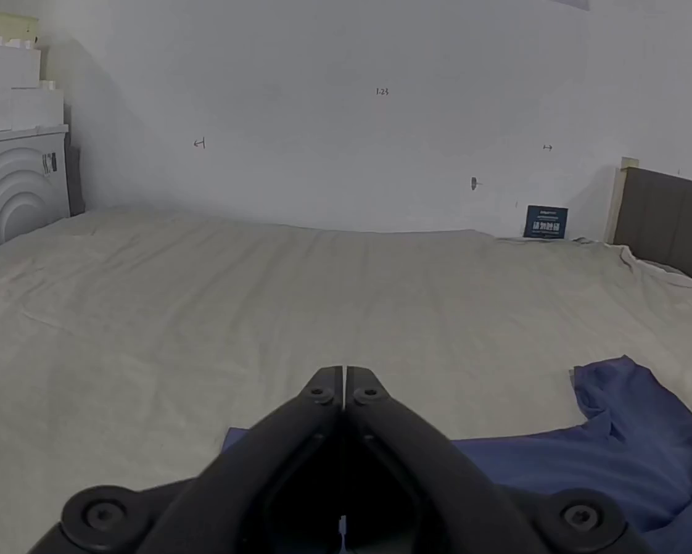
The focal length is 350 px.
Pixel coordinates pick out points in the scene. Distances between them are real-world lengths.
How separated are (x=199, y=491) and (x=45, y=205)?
1.467 meters

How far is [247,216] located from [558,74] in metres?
1.237

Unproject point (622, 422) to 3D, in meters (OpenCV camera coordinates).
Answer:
(0.362, 0.212, 0.351)

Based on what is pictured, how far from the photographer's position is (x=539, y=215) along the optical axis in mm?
1142

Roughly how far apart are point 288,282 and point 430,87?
0.787 metres

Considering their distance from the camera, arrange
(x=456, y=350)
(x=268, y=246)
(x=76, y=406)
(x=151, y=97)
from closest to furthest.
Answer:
1. (x=76, y=406)
2. (x=456, y=350)
3. (x=268, y=246)
4. (x=151, y=97)

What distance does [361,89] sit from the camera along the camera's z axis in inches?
40.03

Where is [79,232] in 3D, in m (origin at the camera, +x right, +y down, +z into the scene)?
(-0.814, -0.101, 0.863)

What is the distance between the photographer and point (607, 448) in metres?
0.325

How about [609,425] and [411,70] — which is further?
[411,70]

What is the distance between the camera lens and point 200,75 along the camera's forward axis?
101.8cm

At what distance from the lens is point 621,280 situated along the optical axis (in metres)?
0.746

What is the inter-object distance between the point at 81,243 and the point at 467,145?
123.9 centimetres

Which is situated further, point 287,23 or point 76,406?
point 287,23

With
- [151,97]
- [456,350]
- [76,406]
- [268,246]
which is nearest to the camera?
[76,406]

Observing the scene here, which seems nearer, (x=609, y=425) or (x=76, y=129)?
(x=609, y=425)

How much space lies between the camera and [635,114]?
37.45 inches

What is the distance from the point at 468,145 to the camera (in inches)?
42.01

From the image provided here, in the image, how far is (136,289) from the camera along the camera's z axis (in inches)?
24.49

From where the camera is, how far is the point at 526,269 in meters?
0.848

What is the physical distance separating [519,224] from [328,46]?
0.913 m

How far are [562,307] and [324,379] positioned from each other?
712 mm

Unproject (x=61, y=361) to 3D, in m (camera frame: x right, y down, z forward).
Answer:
(-0.411, 0.144, 0.398)
